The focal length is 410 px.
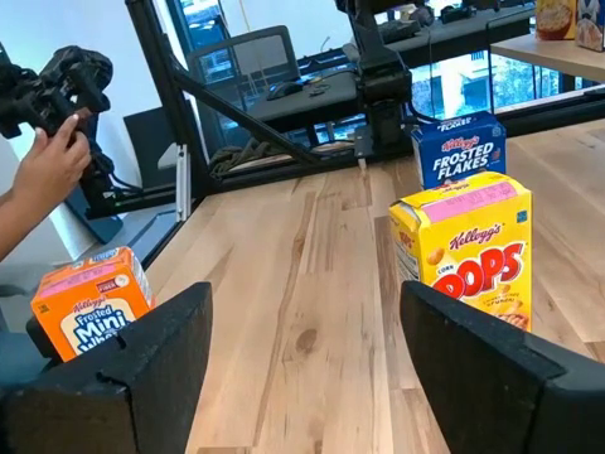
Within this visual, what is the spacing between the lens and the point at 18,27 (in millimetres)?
2465

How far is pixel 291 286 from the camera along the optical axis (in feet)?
1.437

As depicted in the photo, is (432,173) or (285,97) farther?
(285,97)

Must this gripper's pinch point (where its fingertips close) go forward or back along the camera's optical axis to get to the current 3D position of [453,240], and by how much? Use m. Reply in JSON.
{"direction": "forward", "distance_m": 0.138}

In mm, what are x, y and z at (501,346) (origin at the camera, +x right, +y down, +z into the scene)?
(33, 20, 71)

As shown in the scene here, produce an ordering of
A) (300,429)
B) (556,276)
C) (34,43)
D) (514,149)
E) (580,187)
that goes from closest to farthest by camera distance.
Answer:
(300,429) < (556,276) < (580,187) < (514,149) < (34,43)

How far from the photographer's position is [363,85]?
664mm

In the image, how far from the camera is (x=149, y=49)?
2.247ft

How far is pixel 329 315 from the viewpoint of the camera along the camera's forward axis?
38.0 centimetres

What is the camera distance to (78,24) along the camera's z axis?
306.5 centimetres

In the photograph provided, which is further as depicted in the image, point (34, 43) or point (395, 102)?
point (34, 43)

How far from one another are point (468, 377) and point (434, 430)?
0.210 meters

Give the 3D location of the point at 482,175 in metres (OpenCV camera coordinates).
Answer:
(0.112, -0.032, 0.264)

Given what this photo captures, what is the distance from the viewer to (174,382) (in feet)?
0.249

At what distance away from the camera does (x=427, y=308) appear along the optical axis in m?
0.092

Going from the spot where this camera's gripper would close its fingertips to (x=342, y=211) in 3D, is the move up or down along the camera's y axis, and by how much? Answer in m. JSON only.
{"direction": "up", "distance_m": 0.041}

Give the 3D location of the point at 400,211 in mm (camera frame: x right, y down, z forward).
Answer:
(60, -10, 260)

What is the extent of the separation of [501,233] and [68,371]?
248 mm

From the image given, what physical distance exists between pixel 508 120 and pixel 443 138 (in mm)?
408

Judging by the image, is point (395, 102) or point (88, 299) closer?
point (88, 299)

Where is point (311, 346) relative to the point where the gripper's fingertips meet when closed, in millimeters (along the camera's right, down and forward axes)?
(5, 82, 239)

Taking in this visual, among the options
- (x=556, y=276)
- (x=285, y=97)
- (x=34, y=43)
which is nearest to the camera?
(x=556, y=276)

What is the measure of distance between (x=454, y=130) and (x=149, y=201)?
0.644m

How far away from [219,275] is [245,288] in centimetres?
5.5

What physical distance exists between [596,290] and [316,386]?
0.231 metres

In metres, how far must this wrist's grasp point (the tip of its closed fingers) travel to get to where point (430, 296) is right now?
0.030

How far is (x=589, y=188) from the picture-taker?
0.479 m
